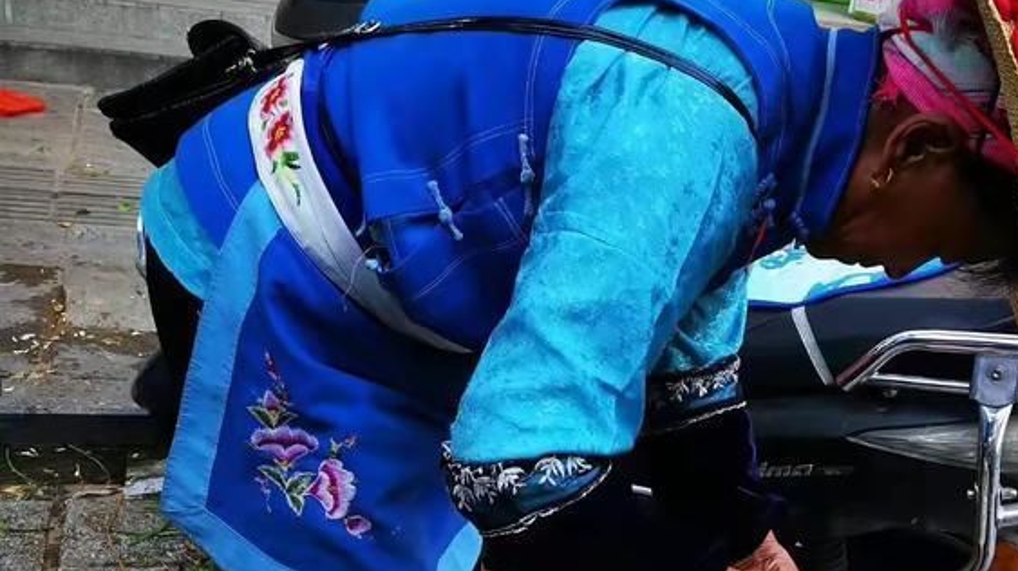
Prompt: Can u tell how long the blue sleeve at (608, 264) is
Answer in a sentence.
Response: It comes to about 0.362 metres.

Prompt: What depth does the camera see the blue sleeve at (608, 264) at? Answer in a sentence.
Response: It's 1.095 metres away.

